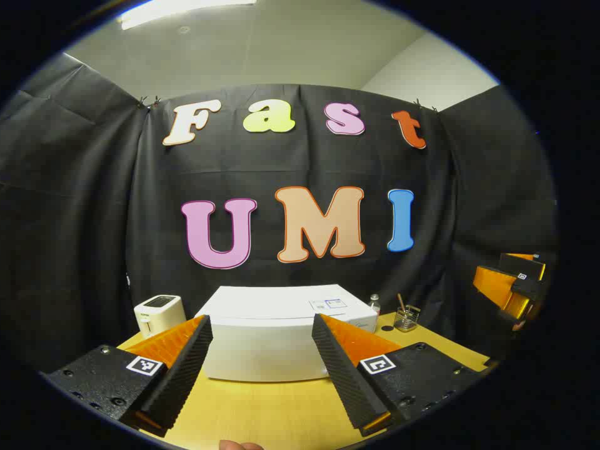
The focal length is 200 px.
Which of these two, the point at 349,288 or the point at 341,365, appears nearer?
the point at 341,365

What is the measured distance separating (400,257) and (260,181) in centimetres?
69.6

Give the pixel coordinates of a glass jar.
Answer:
(405,318)

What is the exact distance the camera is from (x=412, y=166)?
833mm

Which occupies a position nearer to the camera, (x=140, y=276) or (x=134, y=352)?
(x=134, y=352)

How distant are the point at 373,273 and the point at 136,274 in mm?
1020

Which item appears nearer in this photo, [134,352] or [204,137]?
[134,352]

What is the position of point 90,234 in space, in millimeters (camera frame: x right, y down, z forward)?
(-791, 34, 447)

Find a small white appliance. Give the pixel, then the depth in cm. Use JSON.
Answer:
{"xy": [159, 315], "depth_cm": 44.0}

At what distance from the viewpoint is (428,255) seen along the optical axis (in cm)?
81.3

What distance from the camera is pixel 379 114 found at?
0.832 m

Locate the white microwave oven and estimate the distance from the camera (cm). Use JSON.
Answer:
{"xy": [266, 338], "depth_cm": 33.4}

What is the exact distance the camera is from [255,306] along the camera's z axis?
0.424 metres

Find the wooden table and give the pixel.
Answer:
[260,412]

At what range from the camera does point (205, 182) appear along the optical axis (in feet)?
2.319

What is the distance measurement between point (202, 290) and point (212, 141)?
2.335 feet

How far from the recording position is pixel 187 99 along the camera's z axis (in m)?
0.720

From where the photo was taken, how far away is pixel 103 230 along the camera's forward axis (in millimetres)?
510

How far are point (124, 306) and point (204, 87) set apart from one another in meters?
1.359

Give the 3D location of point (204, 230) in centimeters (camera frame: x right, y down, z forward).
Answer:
(-36.1, 2.2, 69.3)

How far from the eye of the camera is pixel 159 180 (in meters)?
0.673
